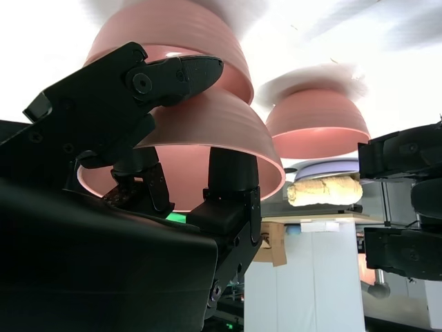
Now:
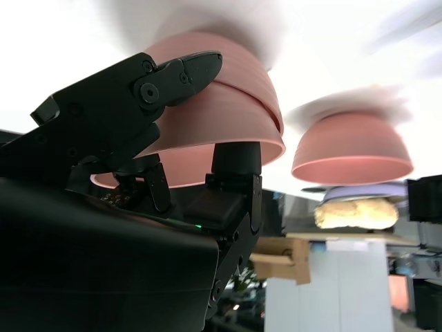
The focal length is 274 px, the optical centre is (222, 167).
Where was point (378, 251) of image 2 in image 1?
[349, 230]
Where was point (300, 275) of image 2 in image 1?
[276, 257]
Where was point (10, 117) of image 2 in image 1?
out of view
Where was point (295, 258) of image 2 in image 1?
[271, 241]
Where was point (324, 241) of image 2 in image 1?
[298, 224]
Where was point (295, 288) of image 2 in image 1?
[272, 270]
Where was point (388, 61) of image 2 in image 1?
[344, 36]
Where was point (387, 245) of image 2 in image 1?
[356, 224]
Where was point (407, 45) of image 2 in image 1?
[360, 20]
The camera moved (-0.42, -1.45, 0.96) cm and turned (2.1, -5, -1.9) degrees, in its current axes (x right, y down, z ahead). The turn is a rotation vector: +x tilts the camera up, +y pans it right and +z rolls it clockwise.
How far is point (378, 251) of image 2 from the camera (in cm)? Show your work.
Match in image 1: (349, 230)
Lens distortion: small
Corrected for the turn = (349, 230) rotated by (-2.1, 5, 1.9) degrees = (378, 249)
Parallax in y = 249 - 251 = -2 px, too small to triangulate
Depth ≈ 176.8 cm
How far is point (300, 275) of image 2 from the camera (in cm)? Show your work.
Match in image 1: (276, 257)
Lens distortion: small
Corrected for the turn = (276, 257) rotated by (-2.1, 5, 1.9) degrees = (299, 273)
Parallax in y = 273 - 275 = -2 px, too small to triangulate
Depth ≈ 189.3 cm
